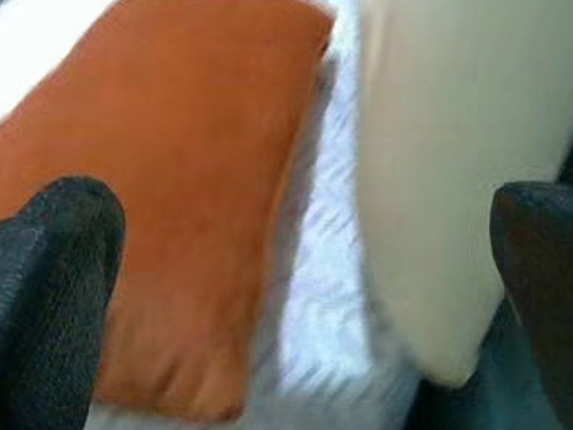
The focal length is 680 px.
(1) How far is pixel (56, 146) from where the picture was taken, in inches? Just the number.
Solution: 17.6
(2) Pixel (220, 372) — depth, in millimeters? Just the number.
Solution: 355
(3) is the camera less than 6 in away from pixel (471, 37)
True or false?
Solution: False
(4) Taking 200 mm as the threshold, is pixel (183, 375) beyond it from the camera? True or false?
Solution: True
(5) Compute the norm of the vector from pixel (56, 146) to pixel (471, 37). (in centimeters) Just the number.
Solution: 28.1
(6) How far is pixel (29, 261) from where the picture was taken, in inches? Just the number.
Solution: 2.8
